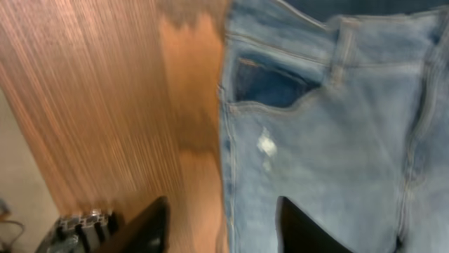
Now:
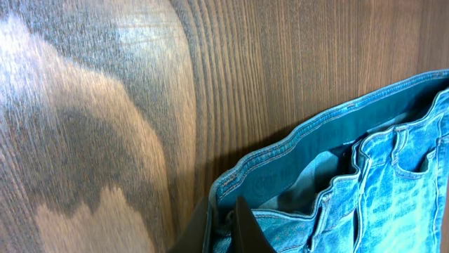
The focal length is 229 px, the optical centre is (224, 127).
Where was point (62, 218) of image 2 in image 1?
[175, 32]
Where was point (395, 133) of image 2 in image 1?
out of view
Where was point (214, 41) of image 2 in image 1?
out of view
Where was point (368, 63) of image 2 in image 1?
out of view
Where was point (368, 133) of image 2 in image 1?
out of view
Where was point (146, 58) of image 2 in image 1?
out of view
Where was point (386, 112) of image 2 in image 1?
out of view
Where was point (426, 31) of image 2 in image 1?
out of view
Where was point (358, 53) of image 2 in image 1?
out of view
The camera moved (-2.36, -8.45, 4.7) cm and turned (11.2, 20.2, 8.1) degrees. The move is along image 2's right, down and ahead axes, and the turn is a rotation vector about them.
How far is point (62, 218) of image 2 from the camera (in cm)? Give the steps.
Match in image 1: (175, 32)
Lens distortion: small
Corrected for the turn = (175, 32) rotated by (-11.2, -20.2, -8.1) degrees = (74, 85)
Parallax in y = 85 - 218 = -133 px
Pixels from centre = 85 - 127 = -42 px
Depth = (focal length * move down - pixels from centre * move ahead) / parallax = (229 * (-8.45) - (-42) * 4.7) / (-133) = (-1935.05 - (-197.4)) / (-133) = -1737.65 / (-133) = 13.1 cm
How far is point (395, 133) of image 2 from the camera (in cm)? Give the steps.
Match in image 1: out of view, so can't triangulate
Estimated depth ~ 23.8 cm
